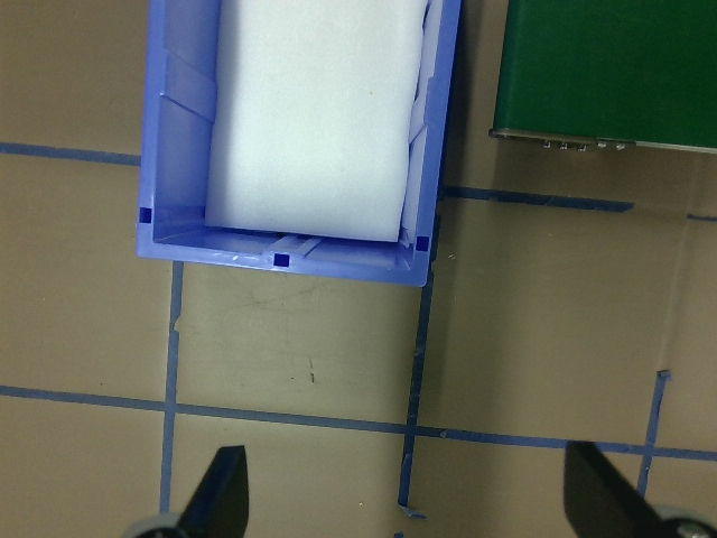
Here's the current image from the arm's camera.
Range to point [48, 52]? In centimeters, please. 47.7 cm.
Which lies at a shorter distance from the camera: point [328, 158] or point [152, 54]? Point [152, 54].
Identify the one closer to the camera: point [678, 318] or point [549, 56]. Point [549, 56].
